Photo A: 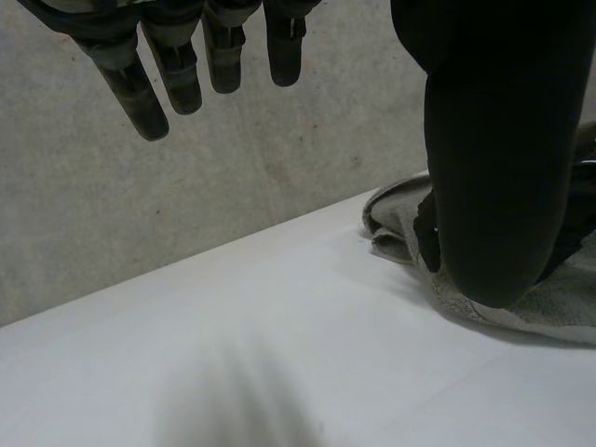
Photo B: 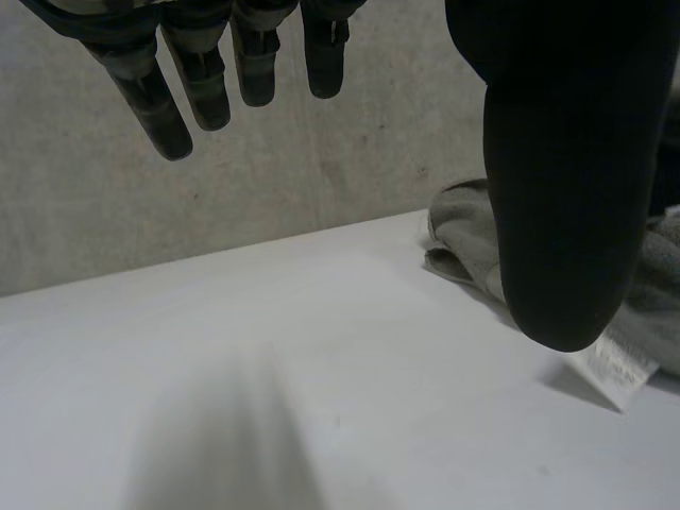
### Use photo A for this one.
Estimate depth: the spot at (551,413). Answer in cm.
19.8

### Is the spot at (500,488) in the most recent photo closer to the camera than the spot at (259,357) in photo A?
Yep.

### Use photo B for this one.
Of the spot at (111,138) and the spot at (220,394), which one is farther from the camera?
spot at (111,138)

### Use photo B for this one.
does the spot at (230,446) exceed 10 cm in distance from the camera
Yep.

